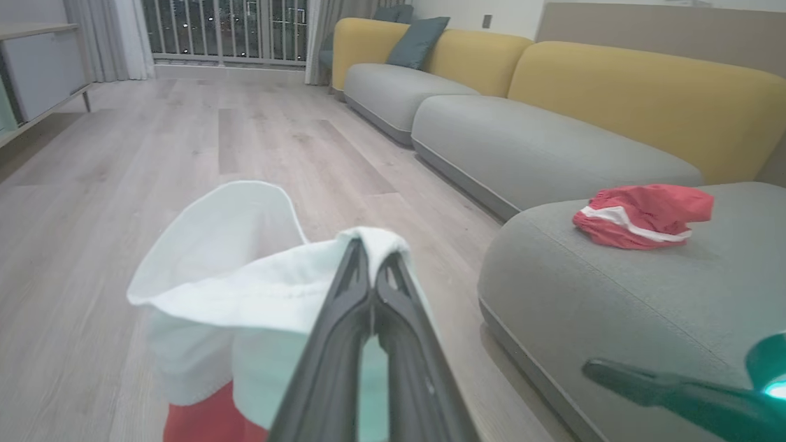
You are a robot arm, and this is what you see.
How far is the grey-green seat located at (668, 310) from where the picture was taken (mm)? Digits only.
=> 460
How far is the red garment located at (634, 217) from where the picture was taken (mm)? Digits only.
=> 577
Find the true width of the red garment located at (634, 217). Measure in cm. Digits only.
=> 10.6
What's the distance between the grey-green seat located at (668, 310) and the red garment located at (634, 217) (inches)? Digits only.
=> 6.9
